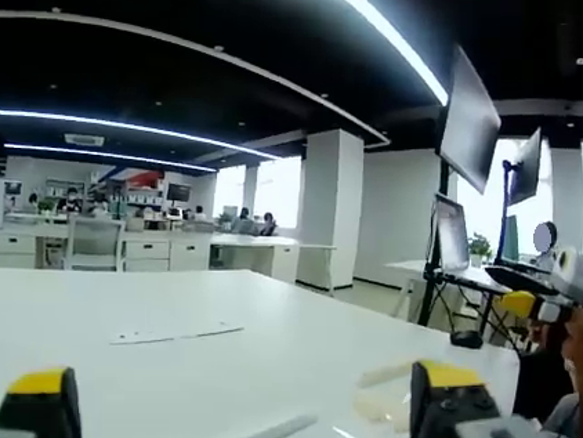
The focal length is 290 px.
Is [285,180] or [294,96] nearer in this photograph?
[294,96]

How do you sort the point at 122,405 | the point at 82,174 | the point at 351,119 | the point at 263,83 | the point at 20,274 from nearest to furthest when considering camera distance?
the point at 122,405
the point at 20,274
the point at 263,83
the point at 351,119
the point at 82,174

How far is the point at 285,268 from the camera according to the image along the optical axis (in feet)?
11.129

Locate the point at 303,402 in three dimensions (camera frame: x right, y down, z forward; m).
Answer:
(0.027, 0.258, 0.354)

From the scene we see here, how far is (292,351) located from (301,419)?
8.57 inches

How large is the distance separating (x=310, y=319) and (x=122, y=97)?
4.182m

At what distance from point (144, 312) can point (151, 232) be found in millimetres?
2459

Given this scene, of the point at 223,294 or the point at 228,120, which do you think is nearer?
the point at 223,294

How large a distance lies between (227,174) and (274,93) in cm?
304.7

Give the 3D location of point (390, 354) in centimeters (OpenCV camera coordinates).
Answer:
(21.9, 27.7, 54.3)

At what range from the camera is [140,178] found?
5.250 meters

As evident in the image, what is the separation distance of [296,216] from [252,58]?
3522mm

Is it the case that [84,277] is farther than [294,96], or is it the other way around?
[294,96]

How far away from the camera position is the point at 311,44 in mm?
2660

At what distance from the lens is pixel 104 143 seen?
501.1 centimetres

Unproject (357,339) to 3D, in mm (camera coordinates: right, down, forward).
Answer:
(161, 273, 625)

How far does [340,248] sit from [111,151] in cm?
502.2

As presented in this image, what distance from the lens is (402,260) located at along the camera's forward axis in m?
4.859

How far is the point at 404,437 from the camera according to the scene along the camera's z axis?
27.4 cm

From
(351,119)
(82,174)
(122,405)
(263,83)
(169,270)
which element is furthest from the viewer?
(82,174)

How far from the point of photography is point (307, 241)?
4.880 meters

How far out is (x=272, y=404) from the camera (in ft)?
1.119

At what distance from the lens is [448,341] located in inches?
24.27
